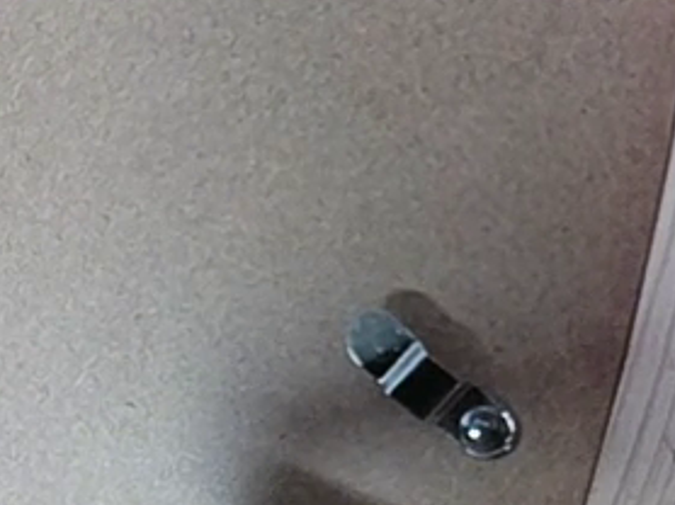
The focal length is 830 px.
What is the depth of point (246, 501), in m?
0.12
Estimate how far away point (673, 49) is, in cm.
9.5
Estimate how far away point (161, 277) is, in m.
0.12
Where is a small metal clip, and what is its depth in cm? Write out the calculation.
Pixel: (379, 345)
Edges: (352, 326), (511, 450)
Span in pixels = √((511 - 352)² + (450 - 326)²) = 202 px
Actual span ≈ 2.7 cm
Distance = focal length × actual span / span in pixels = 830 × 2.7 / 202 = 11.1 cm
